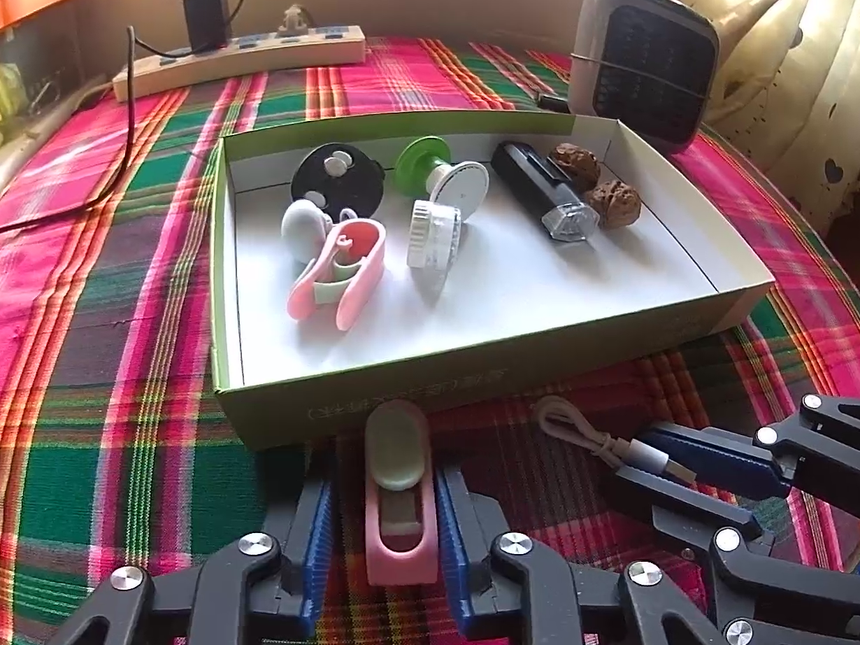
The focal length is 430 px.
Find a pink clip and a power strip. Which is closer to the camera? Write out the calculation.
Pink clip: at (400, 512), depth ≈ 10.3 cm
Power strip: at (248, 54), depth ≈ 31.8 cm
Comparison: 10.3 < 31.8
Closer to the camera: pink clip
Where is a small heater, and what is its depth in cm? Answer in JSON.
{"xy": [645, 54], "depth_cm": 20.9}
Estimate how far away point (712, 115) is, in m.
0.422
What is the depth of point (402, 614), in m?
0.104
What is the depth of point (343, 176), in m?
0.182
